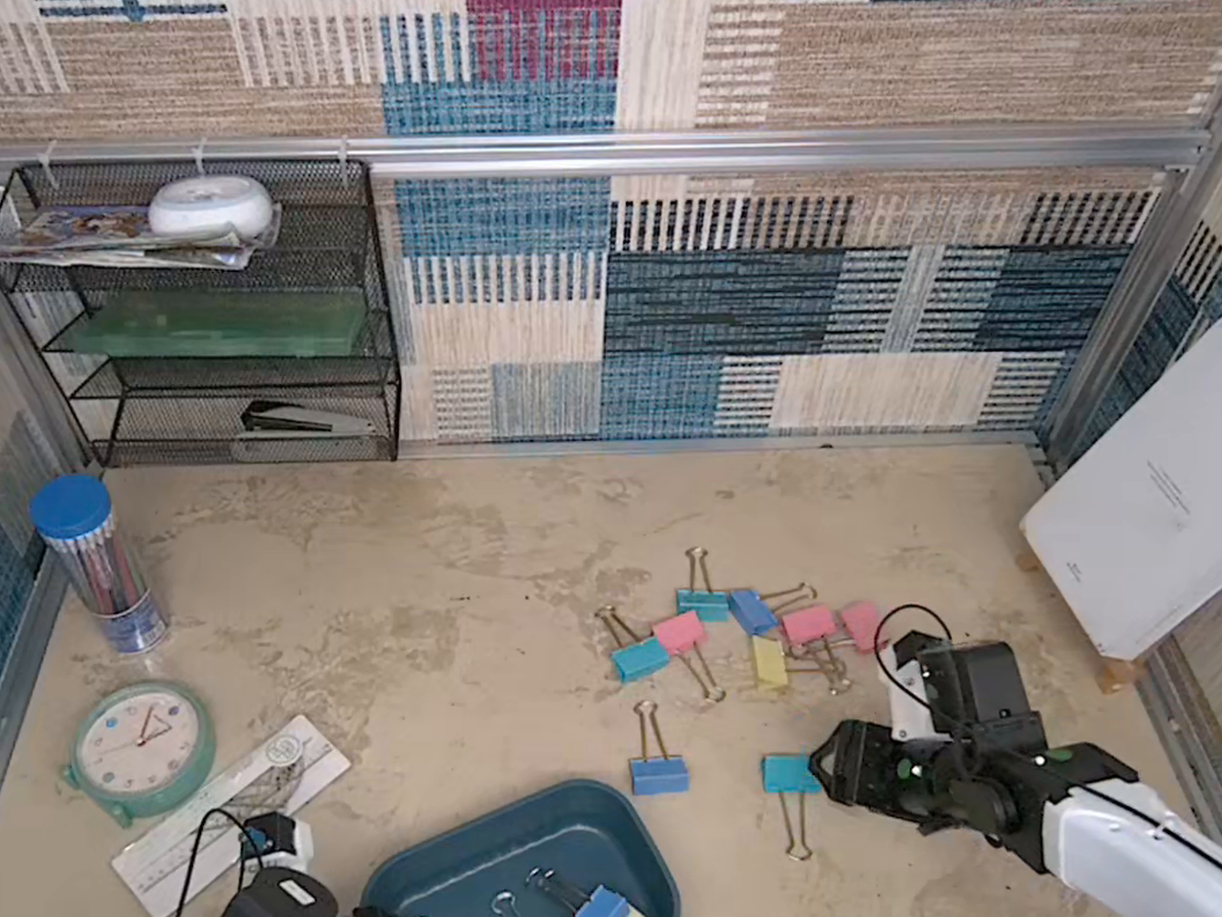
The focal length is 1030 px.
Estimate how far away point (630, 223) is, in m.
1.046
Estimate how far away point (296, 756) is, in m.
0.968
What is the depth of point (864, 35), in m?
0.897
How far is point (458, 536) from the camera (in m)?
1.148
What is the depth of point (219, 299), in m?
1.091
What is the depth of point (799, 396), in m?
1.229
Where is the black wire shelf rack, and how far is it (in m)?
(207, 307), 1.085 m
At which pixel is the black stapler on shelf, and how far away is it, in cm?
(261, 414), 112.3 cm
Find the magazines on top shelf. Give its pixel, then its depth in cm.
(183, 226), 88.4 cm
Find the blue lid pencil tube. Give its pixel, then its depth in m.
(75, 515), 0.914 m
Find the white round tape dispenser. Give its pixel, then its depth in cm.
(199, 204), 91.2 cm
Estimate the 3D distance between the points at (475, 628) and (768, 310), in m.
0.475
